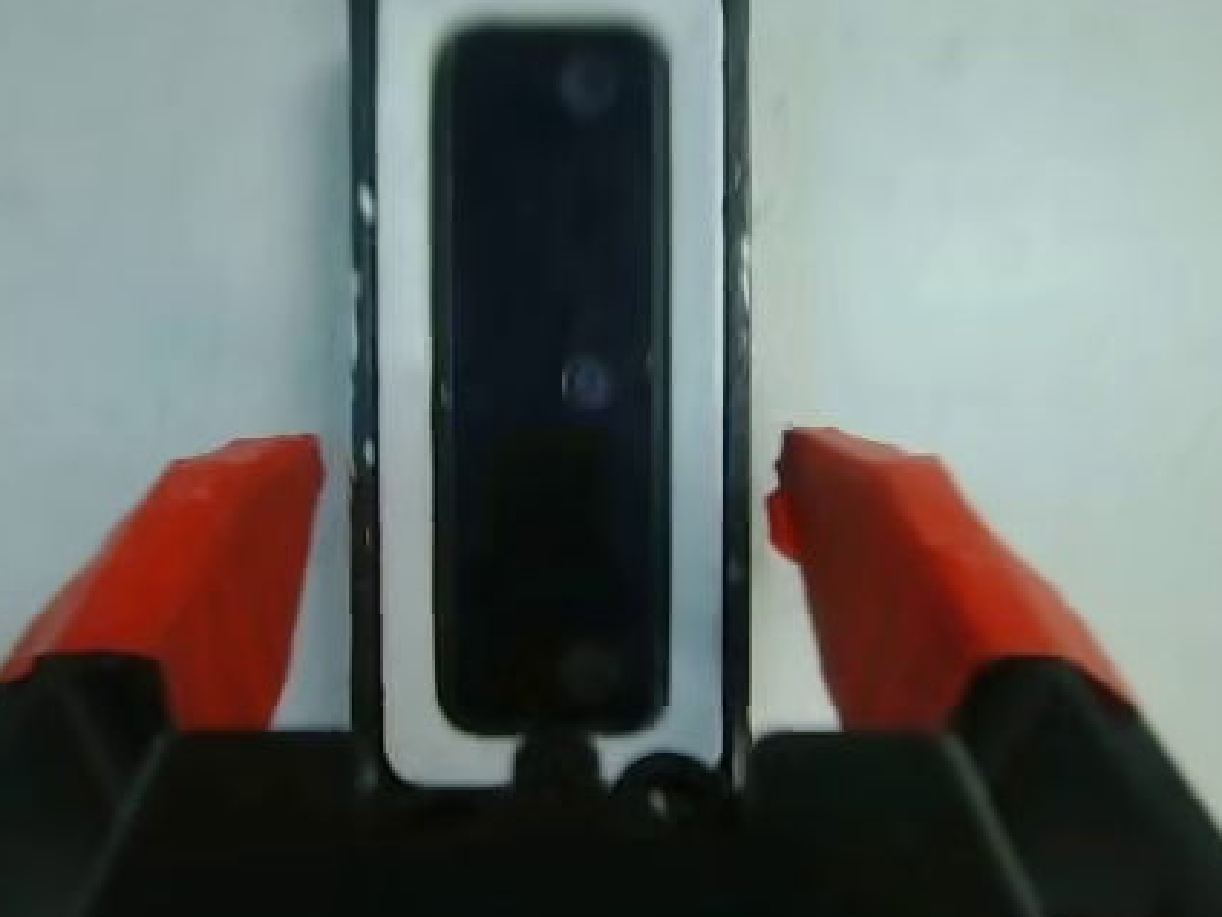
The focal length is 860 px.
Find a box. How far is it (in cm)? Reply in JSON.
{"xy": [396, 359], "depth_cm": 10.9}
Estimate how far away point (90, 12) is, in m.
0.127
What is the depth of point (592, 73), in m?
0.107
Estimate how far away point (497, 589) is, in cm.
10.9
